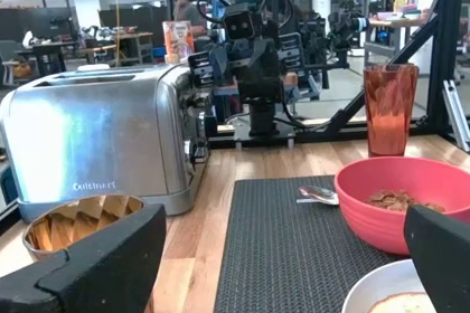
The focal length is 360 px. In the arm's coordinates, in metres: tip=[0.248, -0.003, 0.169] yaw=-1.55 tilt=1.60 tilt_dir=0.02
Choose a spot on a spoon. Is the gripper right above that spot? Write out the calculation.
Spoon: at (320, 195)
Spot straight below the gripper: below the image
Offset right in the image ≈ 0.066 m
Offset up in the image ≈ 0.372 m
Image right, in the arm's axes = (cos(yaw), sin(yaw)) = (cos(-1.55), sin(-1.55)) = (0.021, -1.000)
Image up, in the arm's axes = (-sin(yaw), cos(yaw)) = (1.000, 0.021)
Move = offset right · image right + offset up · image up = 0.066 · (0.021, -1.000) + 0.372 · (1.000, 0.021) = (0.373, -0.058) m
Target = tip + move = (0.248, -0.003) + (0.373, -0.058) = (0.621, -0.061) m
Distance to move = √(0.373² + (-0.058)²) = 0.377 m
Lined up (within 0.02 m)? 0.377 ≥ 0.02, so no
